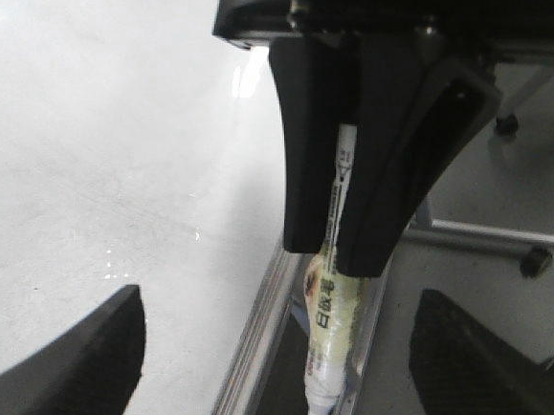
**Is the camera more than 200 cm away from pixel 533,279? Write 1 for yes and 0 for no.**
0

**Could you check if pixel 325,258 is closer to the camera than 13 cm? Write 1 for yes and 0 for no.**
0

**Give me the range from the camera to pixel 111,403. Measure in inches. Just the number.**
4

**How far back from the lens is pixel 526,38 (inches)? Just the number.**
4

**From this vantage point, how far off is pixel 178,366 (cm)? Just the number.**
26

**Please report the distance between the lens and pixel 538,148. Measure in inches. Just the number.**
50

